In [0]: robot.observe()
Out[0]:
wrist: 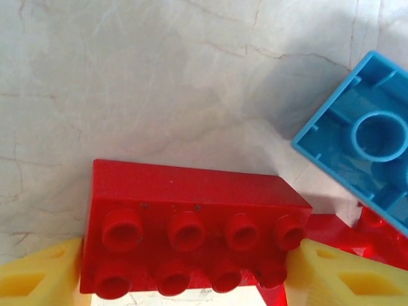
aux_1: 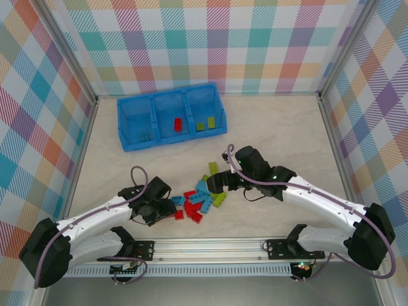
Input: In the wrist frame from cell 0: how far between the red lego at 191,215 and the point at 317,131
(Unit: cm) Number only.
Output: 4.2
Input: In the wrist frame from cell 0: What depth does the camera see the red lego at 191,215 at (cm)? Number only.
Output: 7.3
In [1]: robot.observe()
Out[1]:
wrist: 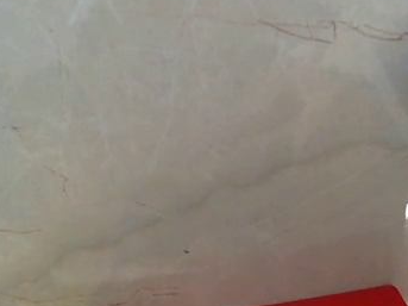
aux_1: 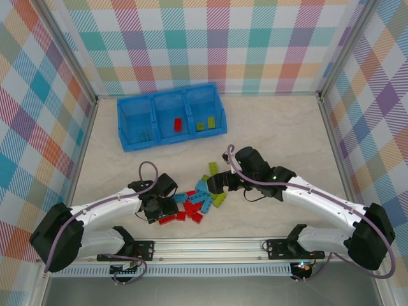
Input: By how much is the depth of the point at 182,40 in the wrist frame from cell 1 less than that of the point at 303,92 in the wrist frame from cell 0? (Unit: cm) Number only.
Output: 2.1
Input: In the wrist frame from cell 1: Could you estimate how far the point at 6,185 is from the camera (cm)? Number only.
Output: 8.1
